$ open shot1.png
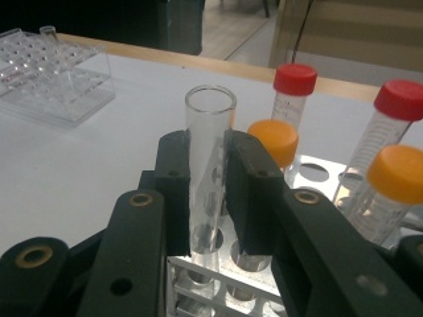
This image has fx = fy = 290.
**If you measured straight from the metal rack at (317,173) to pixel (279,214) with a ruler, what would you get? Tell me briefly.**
Looks like 124mm.

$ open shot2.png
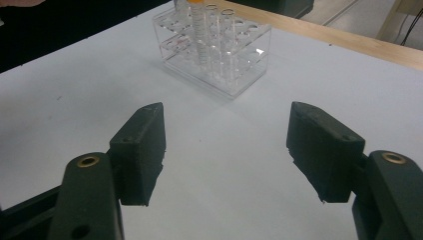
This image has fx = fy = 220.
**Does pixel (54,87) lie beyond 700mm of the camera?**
No

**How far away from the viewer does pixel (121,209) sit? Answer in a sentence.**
It's roughly 204mm from the lens.

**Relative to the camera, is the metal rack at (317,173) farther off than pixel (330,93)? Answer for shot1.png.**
No

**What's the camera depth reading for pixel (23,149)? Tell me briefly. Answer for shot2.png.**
Somewhere near 262mm.

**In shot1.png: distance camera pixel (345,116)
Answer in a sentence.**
Pixel (345,116) sits about 375mm away.

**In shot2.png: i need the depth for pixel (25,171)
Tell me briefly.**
241mm from the camera.

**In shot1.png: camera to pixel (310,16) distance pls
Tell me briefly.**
1357mm, roughly.

